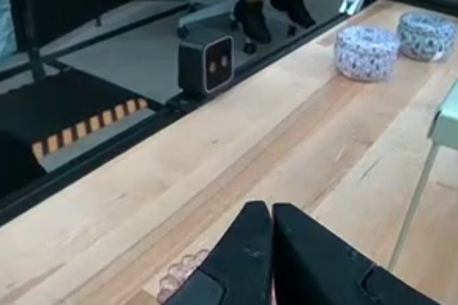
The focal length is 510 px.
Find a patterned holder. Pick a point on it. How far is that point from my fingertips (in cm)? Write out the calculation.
Where the fingertips would meet: pixel (278, 233), depth ≈ 10.9 cm
Patterned holder: pixel (428, 29), depth ≈ 54.8 cm
Ahead = object depth − fingertip depth = 54.8 − 10.9 = 43.9 cm
Right of the fingertips ≈ 20.4 cm
Down from the fingertips ≈ -14.3 cm
Straight-line distance = √(ahead² + right² + down²) = √(43.9² + 20.4² + (-14.3)²) = 50.5 cm
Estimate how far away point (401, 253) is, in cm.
31.0
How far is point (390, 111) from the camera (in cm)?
45.9
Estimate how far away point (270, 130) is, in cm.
41.7
